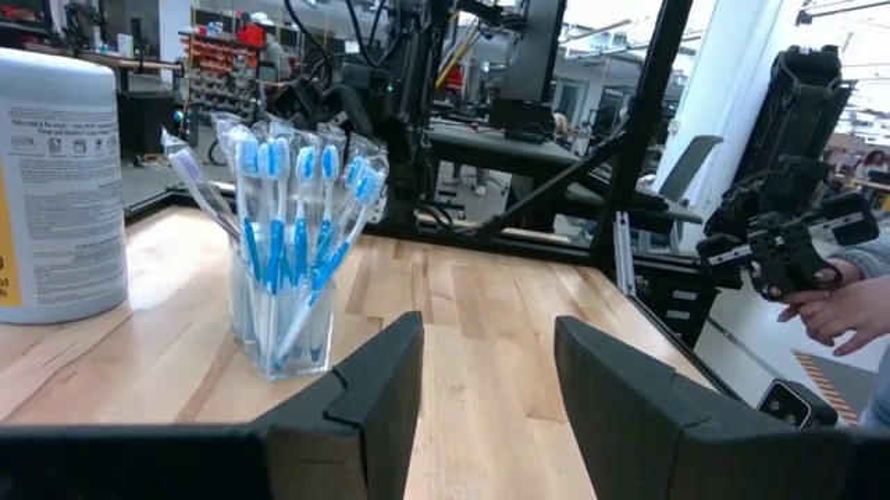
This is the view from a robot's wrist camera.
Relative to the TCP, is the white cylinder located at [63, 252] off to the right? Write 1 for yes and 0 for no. 0
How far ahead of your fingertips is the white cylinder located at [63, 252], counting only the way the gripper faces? 19.8 centimeters from the fingertips.
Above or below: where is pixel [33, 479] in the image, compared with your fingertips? In the image, pixel [33, 479] is below the fingertips.
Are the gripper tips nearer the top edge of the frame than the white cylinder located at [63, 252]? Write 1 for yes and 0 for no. 0.
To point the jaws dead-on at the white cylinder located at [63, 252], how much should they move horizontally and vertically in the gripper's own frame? Go 28.3 centimeters left and 5.0 centimeters down.
